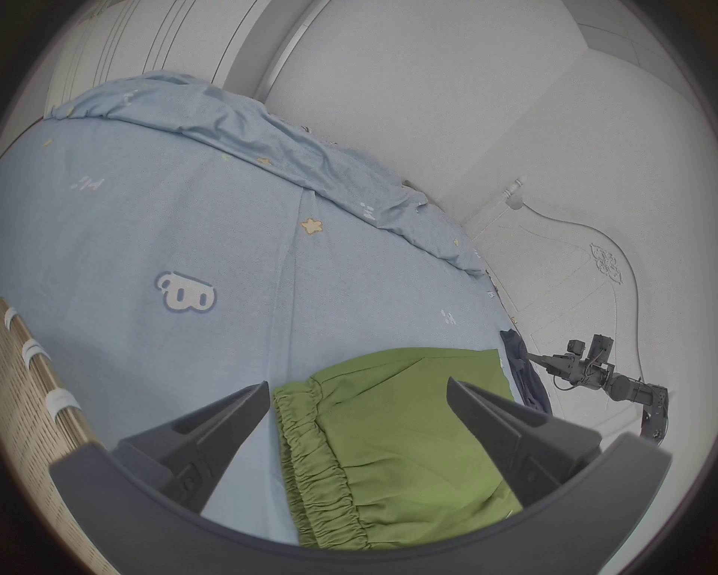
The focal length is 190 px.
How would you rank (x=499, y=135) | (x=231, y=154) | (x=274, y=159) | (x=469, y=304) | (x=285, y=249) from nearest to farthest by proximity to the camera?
(x=285, y=249)
(x=231, y=154)
(x=274, y=159)
(x=469, y=304)
(x=499, y=135)

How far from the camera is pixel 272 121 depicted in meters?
0.31

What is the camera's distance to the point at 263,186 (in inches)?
10.41

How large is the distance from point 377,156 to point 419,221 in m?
1.00

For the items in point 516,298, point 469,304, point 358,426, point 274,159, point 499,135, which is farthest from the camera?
point 499,135

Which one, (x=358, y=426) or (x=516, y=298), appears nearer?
(x=358, y=426)

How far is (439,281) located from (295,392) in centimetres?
41.5

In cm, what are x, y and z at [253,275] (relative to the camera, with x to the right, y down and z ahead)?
(-9.9, -1.2, 17.1)

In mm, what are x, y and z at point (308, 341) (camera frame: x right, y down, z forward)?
(-44, 48, 166)

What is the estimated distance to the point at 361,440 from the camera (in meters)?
0.12

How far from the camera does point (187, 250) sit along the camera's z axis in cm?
14.0

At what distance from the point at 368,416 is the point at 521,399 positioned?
0.54m

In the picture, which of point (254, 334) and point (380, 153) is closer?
point (254, 334)

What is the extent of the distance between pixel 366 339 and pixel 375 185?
384mm

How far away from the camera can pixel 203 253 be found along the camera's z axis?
0.15m

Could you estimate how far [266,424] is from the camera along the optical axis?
10.7 centimetres

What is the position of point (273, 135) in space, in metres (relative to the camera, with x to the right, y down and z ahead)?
(-0.167, -0.302, 0.306)

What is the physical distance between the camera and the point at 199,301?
126 millimetres

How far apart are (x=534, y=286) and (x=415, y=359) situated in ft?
3.23

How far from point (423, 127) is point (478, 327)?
4.496 ft

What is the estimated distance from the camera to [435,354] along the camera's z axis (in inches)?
9.65

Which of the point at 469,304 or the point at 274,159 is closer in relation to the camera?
the point at 274,159

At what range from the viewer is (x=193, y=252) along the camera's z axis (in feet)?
0.47
